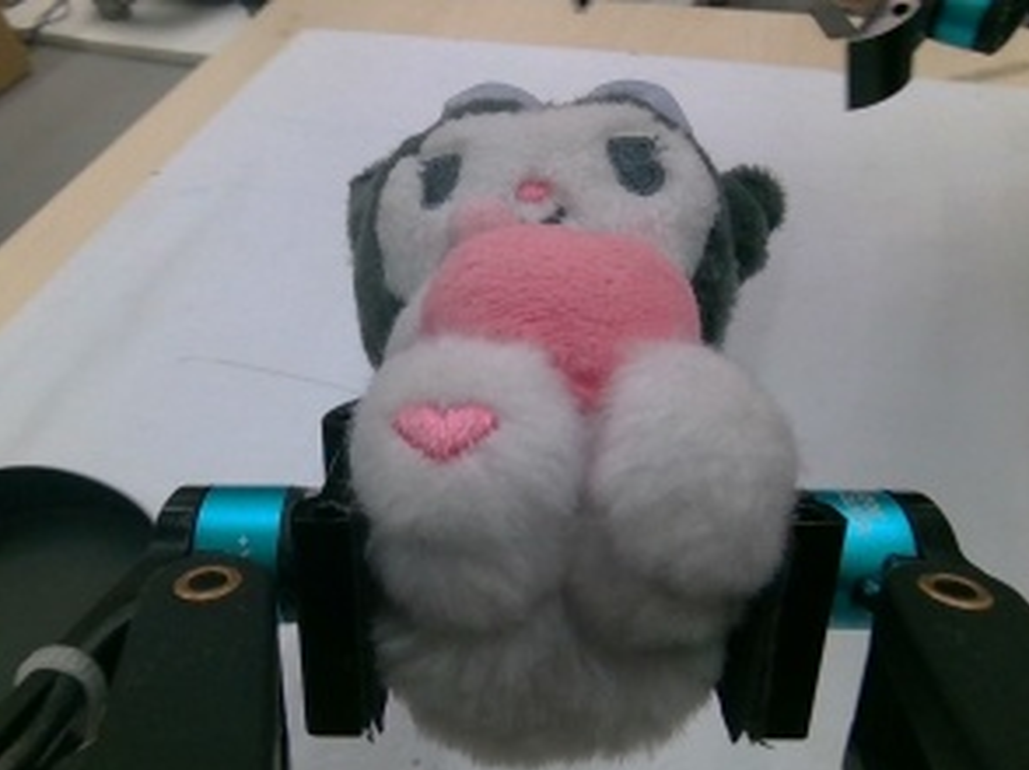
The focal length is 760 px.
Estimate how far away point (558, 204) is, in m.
0.086
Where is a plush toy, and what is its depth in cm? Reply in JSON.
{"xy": [575, 463], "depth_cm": 7.0}
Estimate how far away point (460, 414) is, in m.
0.071
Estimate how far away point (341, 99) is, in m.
0.503
